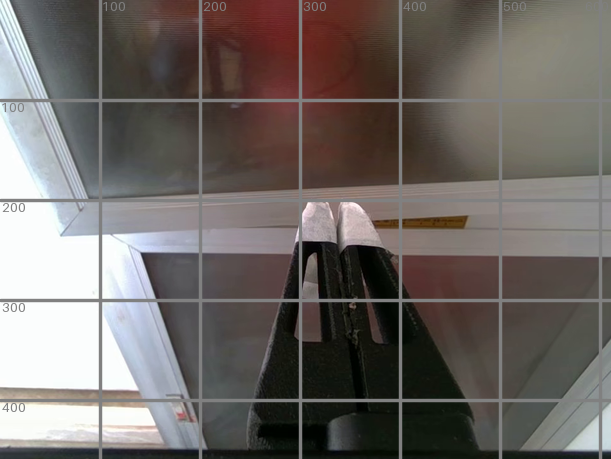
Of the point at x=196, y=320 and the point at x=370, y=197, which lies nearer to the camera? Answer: The point at x=370, y=197.
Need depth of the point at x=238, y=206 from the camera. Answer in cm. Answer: 43.8 centimetres.
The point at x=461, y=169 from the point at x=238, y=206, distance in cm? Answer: 23.1 centimetres.
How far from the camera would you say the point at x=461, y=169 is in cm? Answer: 41.1 centimetres.
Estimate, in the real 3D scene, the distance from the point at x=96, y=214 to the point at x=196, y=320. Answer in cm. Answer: 18.2 centimetres.
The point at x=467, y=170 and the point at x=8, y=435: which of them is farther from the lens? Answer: The point at x=8, y=435.
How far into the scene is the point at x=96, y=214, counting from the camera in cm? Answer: 43.6 centimetres.
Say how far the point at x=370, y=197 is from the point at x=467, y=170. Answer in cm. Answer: 10.0 centimetres.
